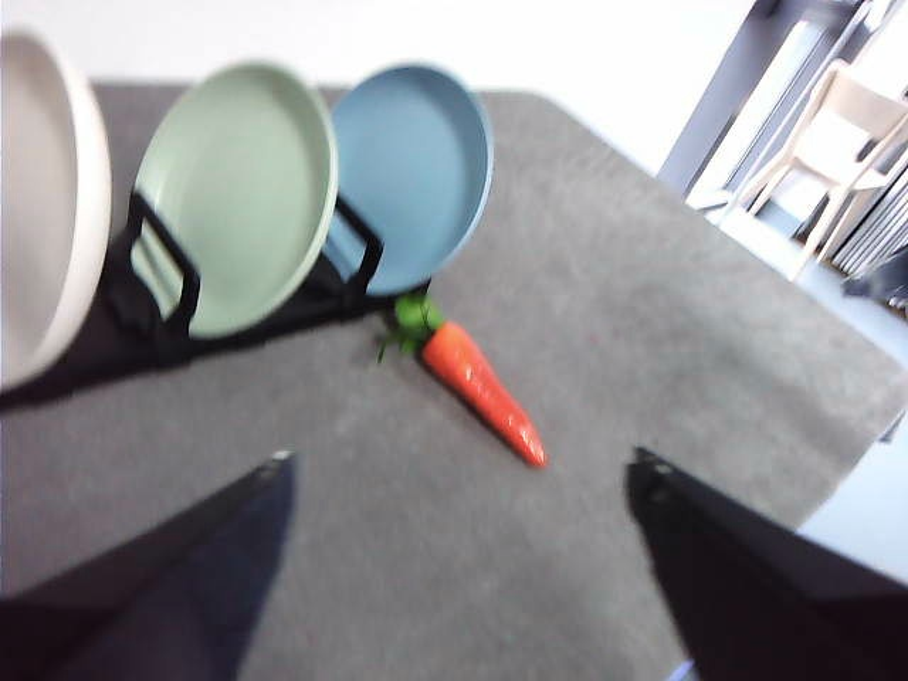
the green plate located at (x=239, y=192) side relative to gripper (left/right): Left
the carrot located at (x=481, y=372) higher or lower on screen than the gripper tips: Higher
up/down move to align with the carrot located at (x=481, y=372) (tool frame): Down: 138 millimeters
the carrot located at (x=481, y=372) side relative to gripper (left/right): Right
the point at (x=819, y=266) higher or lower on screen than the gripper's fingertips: Higher
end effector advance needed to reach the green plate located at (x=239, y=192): 392 millimeters
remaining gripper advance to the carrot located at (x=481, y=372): 373 millimeters
